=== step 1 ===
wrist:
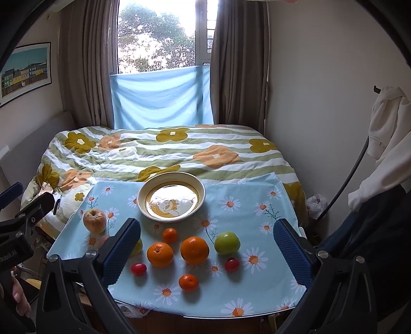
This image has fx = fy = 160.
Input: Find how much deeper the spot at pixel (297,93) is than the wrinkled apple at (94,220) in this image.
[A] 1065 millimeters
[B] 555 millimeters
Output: B
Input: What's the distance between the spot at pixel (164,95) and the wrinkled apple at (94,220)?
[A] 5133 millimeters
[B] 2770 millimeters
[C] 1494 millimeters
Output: C
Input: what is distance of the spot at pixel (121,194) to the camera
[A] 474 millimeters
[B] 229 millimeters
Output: A
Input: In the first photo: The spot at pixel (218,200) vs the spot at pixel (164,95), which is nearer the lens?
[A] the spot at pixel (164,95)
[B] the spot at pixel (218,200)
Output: B
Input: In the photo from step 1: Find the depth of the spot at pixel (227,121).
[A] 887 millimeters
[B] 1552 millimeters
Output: B
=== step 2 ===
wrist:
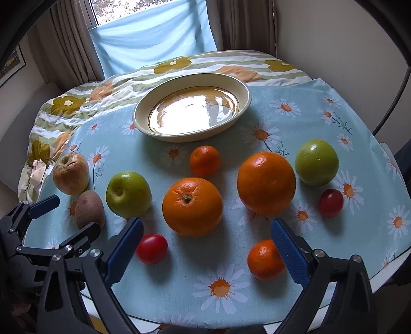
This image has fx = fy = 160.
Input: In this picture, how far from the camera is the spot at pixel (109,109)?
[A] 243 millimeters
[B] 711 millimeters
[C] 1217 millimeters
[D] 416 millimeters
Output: B
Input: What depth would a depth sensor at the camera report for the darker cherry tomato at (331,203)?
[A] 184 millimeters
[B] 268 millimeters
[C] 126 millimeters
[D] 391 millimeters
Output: C
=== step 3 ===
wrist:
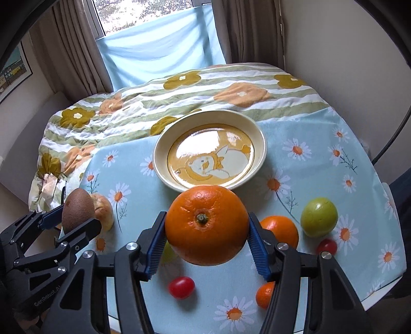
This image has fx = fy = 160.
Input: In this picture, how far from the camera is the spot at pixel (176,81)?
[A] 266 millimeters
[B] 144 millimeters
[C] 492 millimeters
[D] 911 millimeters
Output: D
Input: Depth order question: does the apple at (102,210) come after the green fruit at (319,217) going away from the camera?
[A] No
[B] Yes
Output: B
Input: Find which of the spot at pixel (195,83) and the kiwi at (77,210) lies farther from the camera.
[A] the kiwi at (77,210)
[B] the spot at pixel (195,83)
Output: B
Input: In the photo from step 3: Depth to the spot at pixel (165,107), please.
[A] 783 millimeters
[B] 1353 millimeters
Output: A
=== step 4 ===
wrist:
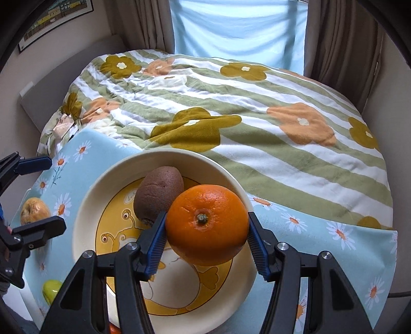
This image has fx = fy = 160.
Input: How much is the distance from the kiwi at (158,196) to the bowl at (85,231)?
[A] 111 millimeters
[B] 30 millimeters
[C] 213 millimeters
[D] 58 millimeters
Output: A
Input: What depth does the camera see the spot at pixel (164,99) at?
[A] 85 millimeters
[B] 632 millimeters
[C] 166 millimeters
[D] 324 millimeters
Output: B
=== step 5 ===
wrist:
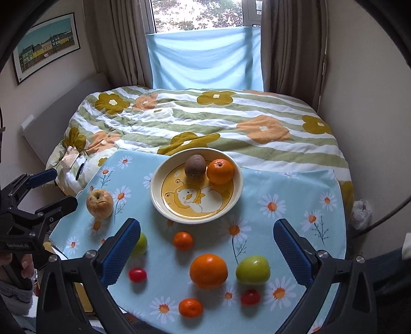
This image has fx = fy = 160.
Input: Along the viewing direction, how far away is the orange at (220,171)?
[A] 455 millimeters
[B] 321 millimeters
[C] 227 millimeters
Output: B
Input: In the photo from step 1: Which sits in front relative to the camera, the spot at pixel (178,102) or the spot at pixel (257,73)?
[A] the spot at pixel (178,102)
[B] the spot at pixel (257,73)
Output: B
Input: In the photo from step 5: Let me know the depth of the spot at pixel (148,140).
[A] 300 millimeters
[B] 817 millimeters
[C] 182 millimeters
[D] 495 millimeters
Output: B
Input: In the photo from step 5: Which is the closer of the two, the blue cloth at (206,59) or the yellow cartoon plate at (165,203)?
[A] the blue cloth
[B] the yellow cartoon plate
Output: B
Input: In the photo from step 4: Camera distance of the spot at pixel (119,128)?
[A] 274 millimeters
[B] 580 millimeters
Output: B
